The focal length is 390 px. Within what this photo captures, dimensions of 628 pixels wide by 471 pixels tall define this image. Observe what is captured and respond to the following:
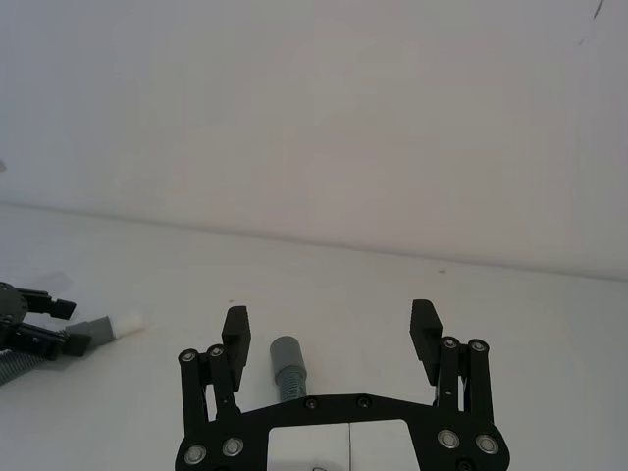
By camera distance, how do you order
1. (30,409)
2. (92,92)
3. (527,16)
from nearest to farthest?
(30,409) → (527,16) → (92,92)

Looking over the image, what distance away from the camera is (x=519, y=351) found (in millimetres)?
409

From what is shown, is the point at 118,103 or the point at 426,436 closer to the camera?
the point at 426,436

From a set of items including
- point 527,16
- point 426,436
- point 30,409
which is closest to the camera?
point 426,436

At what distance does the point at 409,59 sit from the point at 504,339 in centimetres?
33.7

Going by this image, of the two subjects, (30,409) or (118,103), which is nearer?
(30,409)

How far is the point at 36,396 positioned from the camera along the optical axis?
1.095 feet

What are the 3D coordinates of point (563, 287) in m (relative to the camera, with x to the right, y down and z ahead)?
(0.334, 0.071, 0.515)

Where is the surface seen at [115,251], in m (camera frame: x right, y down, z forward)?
(-0.272, 0.022, 0.520)

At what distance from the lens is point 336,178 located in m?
0.539

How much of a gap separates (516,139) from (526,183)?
0.065m

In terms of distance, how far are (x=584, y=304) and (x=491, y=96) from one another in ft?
0.948

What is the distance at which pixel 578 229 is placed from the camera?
53.1 cm

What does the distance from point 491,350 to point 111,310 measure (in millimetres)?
415

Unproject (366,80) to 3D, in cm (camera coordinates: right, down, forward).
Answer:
(6.1, -18.8, 46.6)

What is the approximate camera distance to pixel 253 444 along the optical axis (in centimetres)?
10.4

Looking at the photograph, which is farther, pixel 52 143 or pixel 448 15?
pixel 52 143

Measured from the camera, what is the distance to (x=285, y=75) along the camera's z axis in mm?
476

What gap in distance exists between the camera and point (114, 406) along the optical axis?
12.91 inches

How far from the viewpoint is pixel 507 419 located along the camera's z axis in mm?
340

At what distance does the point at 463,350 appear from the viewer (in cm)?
14.5

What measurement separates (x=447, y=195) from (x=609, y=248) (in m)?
0.246

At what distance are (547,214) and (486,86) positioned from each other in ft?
0.659
